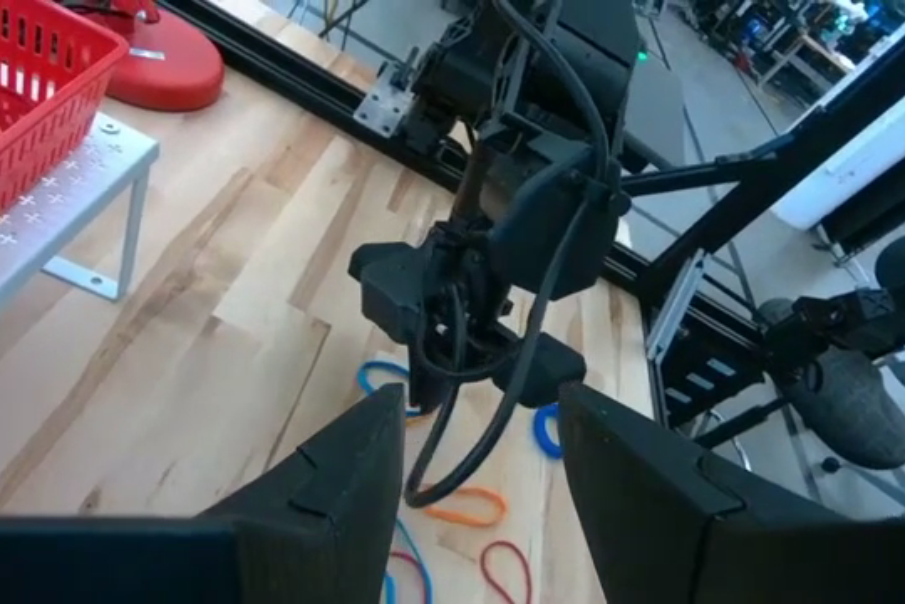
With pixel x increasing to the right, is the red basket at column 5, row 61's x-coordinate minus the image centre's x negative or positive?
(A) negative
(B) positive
A
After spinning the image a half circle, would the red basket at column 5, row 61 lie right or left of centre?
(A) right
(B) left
A
